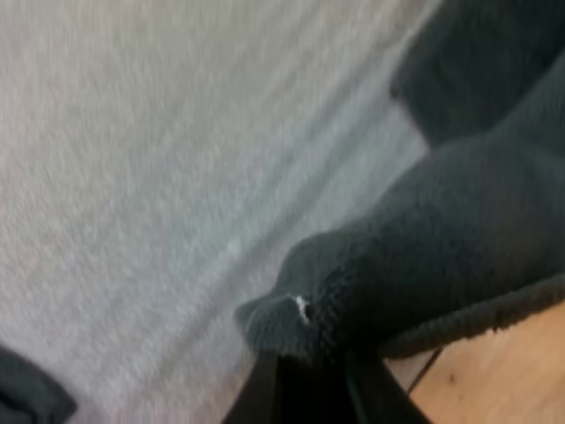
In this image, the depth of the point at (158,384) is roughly 16.0 in.
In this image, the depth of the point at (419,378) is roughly 14.8 in.
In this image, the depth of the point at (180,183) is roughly 16.4 in.
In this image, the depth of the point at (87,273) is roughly 16.5 in.
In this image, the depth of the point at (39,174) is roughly 17.1 in.
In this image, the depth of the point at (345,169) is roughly 15.6 in.
